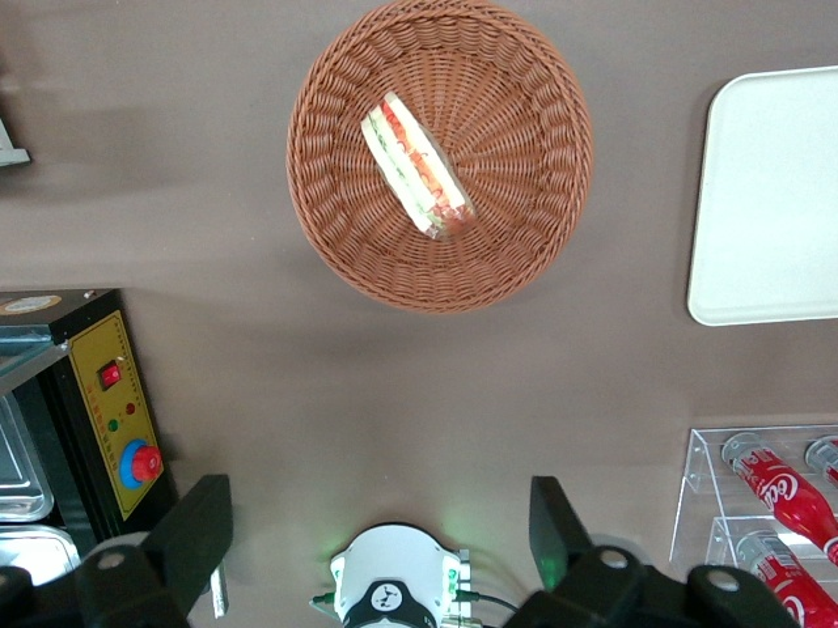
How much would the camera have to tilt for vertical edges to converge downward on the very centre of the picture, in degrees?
21
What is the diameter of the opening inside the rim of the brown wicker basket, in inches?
10.8
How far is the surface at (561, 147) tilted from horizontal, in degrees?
62
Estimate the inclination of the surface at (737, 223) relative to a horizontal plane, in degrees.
0
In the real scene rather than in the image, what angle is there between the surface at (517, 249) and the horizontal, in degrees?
53
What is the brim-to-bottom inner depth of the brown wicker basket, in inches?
1.8
